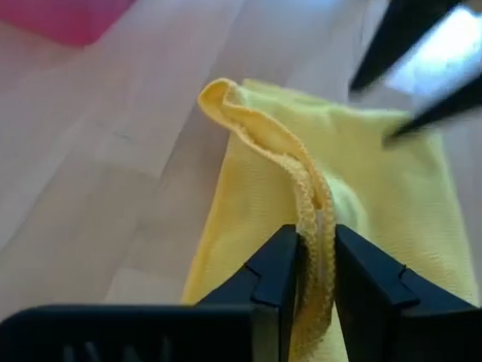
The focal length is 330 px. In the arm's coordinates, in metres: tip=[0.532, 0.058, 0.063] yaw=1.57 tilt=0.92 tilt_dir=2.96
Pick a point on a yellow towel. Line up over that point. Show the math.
Yellow towel: pixel (366, 202)
Going straight down, the gripper lands at: (316, 243)
Offset right in the image ≈ 0.046 m
Offset up in the image ≈ 0.045 m
Image right, in the arm's axes = (cos(yaw), sin(yaw)) = (cos(1.57), sin(1.57)) = (0.001, 1.000)
Image up, in the arm's axes = (-sin(yaw), cos(yaw)) = (-1.000, 0.001)
Move = offset right · image right + offset up · image up = 0.046 · (0.001, 1.000) + 0.045 · (-1.000, 0.001) = (-0.045, 0.046) m
New position = tip + move = (0.532, 0.058) + (-0.045, 0.046) = (0.487, 0.104) m
Distance to move = √((-0.045)² + 0.046²) = 0.064 m
Lined up before the move (within 0.02 m)? 0.064 ≥ 0.02, so no
